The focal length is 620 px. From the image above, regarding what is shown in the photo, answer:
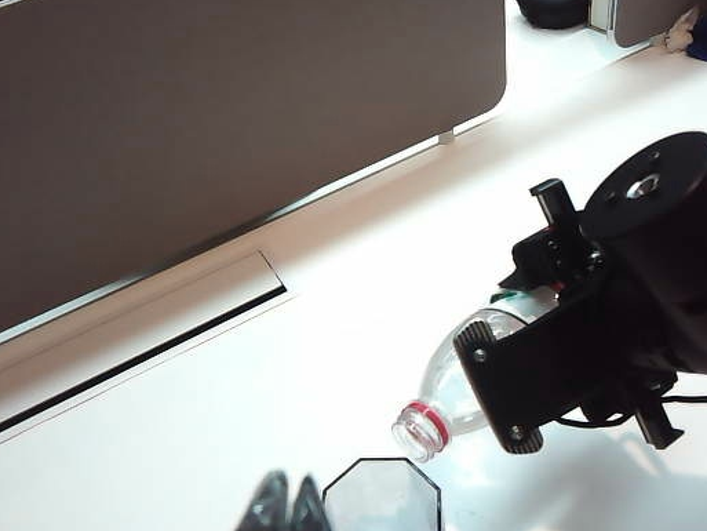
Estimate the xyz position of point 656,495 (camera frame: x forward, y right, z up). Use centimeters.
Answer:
(48.1, 22.9, -17.4)

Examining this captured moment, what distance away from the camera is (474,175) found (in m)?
0.842

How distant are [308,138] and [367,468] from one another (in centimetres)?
47.1

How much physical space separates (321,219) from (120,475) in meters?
0.392

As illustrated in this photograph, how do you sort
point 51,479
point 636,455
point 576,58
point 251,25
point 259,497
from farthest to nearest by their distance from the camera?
1. point 576,58
2. point 251,25
3. point 51,479
4. point 259,497
5. point 636,455

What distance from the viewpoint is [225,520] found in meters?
0.533

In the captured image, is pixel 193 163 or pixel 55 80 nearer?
pixel 55 80

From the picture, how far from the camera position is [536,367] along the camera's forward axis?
34.0cm

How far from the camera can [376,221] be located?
807 mm

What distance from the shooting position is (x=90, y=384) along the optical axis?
0.684m

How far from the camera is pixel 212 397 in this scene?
0.636 metres

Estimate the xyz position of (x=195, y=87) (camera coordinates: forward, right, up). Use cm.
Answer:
(68.4, -17.4, 19.6)

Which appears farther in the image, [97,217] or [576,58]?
[576,58]

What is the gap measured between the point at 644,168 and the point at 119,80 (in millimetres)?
532

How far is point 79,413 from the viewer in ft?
2.150

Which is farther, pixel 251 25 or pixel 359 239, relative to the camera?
pixel 359 239

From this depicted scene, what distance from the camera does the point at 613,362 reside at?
34.4 centimetres

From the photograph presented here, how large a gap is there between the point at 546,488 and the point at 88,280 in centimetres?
55.9

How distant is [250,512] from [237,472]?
4.3cm

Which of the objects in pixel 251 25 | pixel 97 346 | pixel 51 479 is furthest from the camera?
pixel 97 346

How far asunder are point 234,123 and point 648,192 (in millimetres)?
538

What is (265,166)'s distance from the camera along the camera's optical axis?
78.1 centimetres

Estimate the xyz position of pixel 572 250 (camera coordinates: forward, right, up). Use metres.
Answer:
(0.375, 0.131, 0.009)
